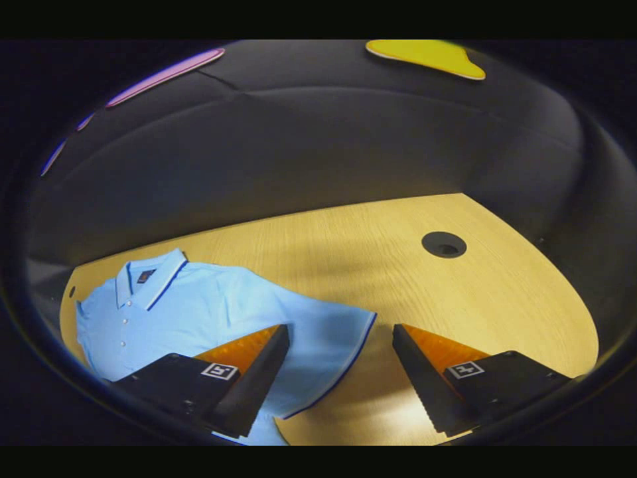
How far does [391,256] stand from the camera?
0.681 feet

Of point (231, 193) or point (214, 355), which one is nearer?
point (214, 355)

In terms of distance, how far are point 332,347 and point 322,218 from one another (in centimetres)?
20.5

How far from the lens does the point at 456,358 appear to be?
2.58 inches

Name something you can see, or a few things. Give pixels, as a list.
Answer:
- wooden table [511,292]

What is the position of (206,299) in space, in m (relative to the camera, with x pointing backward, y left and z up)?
(-0.192, 0.131, -0.074)

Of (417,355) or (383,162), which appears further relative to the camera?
(383,162)

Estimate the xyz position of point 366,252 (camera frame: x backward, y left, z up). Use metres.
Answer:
(-0.220, -0.053, -0.017)

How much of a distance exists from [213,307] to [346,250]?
0.17 m

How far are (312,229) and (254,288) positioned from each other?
0.12 metres

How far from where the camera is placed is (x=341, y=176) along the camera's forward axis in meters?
0.28

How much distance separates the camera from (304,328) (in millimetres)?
154

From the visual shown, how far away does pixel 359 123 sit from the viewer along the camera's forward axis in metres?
0.20

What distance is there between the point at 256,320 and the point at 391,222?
0.22 m

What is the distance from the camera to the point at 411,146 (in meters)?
0.23

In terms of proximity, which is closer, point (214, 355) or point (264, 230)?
point (214, 355)

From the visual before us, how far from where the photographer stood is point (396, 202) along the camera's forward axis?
0.31m

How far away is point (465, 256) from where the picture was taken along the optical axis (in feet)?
0.61
